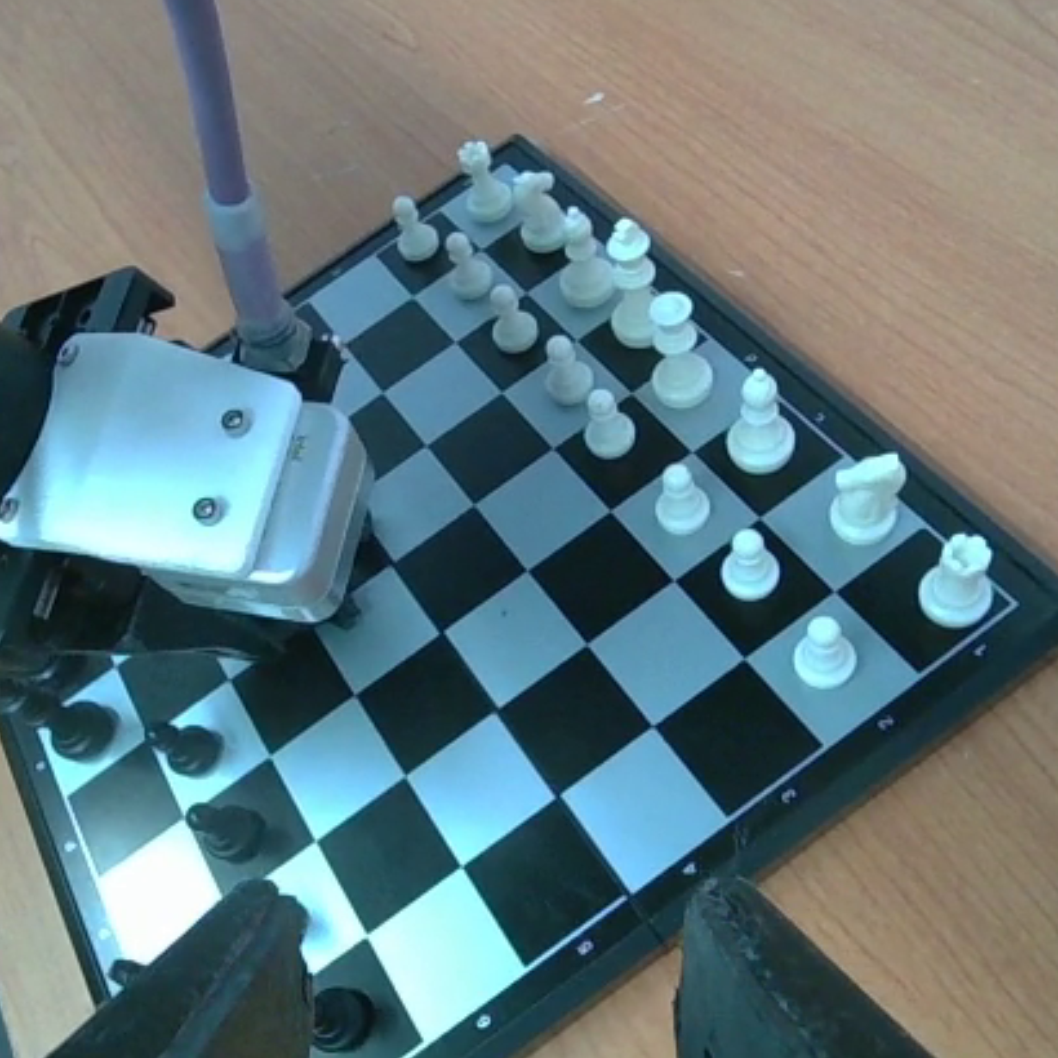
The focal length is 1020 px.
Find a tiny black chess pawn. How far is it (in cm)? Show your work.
Position in the image: (194, 747)
Opposite edges: (157, 748), (221, 753)
Size in the image = √((221 − 157)² + (753 − 748)²) = 64 px
Real size ≈ 2.0 cm
Depth = focal length × real size ÷ size in the image = 1020 × 2.0 ÷ 64 = 31.9 cm
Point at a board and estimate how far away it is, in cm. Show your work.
Position in the image: (496, 772)
Opposite edges: (77, 921), (812, 370)
Size in the image = √((812 − 77)² + (921 − 370)²) = 919 px
Real size ≈ 27.9 cm
Depth = focal length × real size ÷ size in the image = 1020 × 27.9 ÷ 919 = 31.0 cm
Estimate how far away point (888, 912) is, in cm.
25.4
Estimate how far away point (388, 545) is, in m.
0.33
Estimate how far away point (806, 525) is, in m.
0.29
